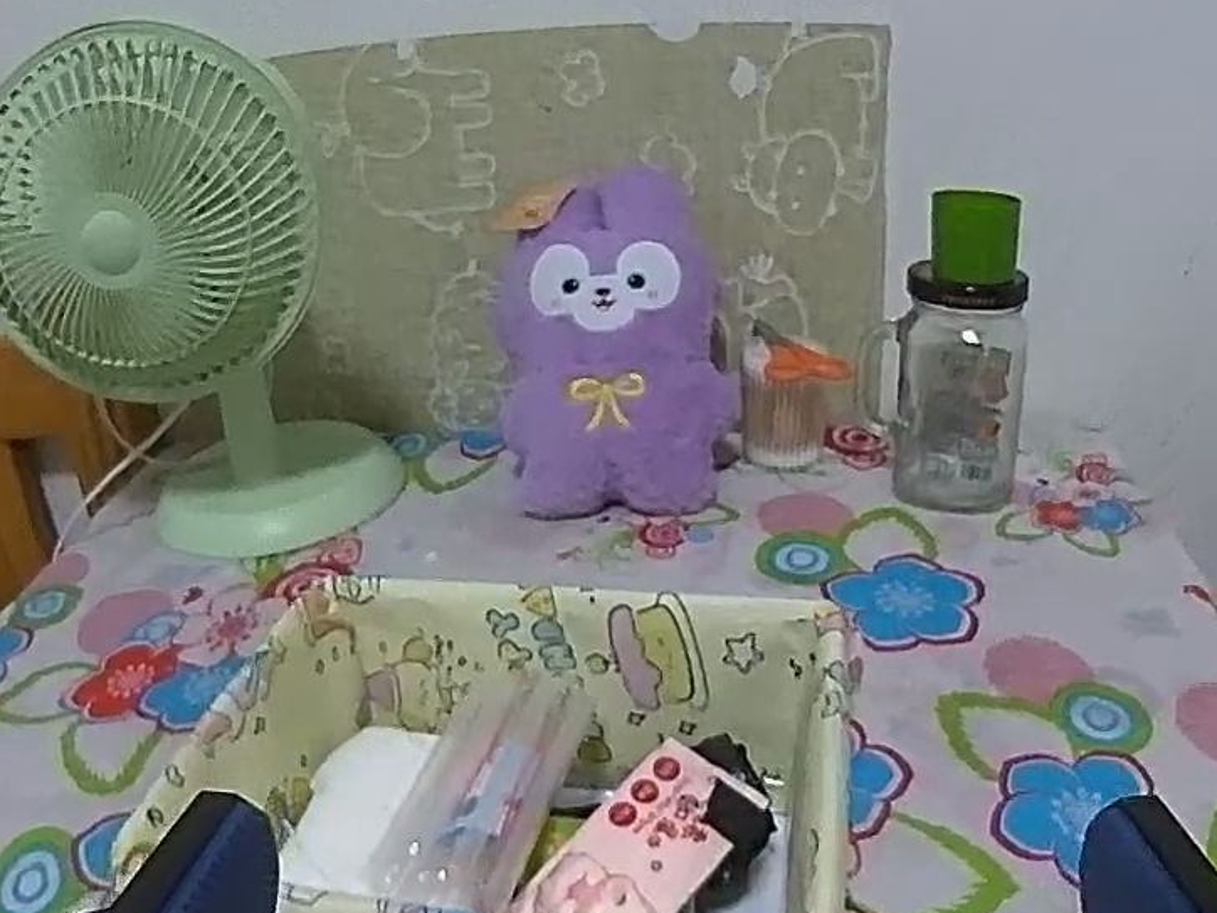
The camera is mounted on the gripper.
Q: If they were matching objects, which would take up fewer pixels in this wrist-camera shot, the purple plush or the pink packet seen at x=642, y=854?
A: The purple plush
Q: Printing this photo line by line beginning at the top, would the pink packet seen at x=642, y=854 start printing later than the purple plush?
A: Yes
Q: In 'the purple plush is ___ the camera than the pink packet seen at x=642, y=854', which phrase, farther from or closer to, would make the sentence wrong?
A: Closer to
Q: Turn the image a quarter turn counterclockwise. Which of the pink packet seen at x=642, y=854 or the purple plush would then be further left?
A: The purple plush
